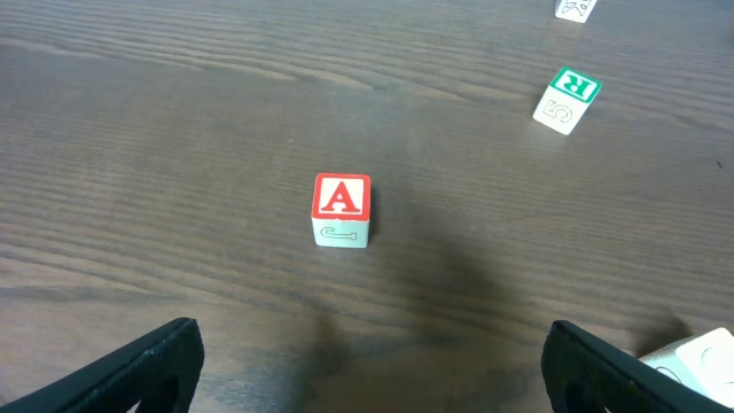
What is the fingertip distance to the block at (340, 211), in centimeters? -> 10.3
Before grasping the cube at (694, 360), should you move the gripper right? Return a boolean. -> True
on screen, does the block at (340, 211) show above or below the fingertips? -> Above
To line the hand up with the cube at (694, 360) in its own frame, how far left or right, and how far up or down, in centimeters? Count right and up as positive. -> (14.2, -5.8)
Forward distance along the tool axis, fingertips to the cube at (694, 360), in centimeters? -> 4.4
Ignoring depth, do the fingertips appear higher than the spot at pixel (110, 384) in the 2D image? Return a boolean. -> True
